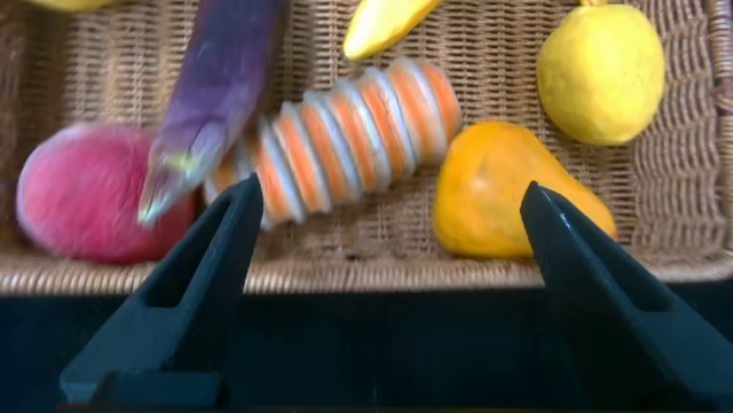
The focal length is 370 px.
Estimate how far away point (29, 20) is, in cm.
20.7
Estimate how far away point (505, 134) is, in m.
0.193
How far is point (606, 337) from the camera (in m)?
0.083
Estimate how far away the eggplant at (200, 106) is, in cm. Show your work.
Real size ≈ 3.1 cm
Edges: (172, 97), (246, 122)
Size in pixels = sqrt((246 - 172)^2 + (122 - 97)^2) = 78 px
Distance = focal length * real size / size in pixels = 370 * 3.1 / 78 = 14.7 cm
